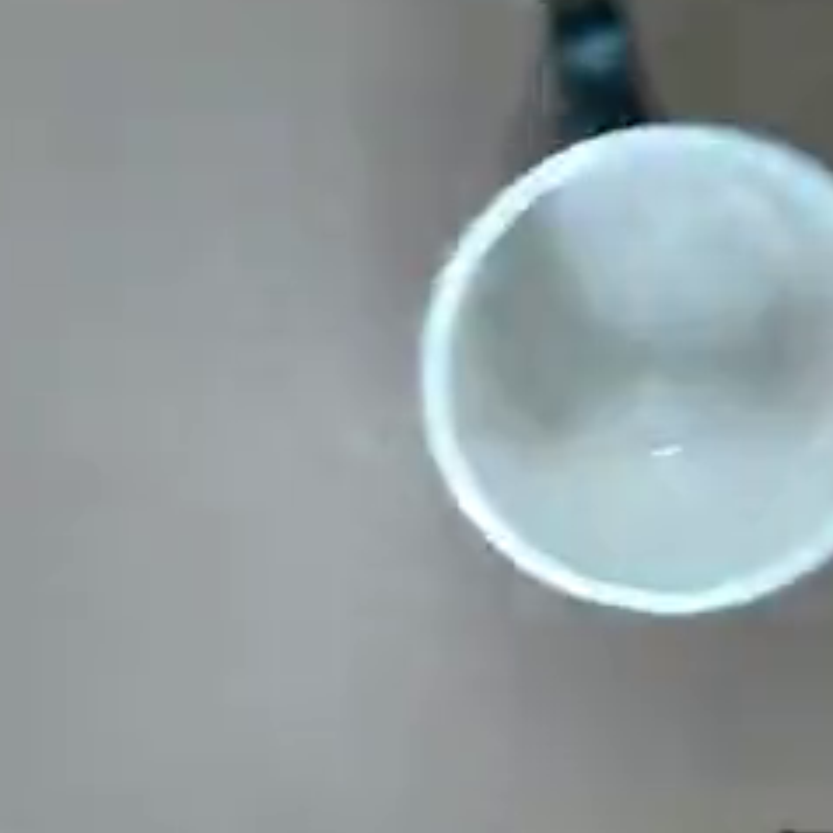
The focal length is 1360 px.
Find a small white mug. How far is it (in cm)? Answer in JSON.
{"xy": [673, 341], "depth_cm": 34.0}
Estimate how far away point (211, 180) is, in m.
0.339
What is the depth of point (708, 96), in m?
0.327
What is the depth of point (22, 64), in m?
0.334
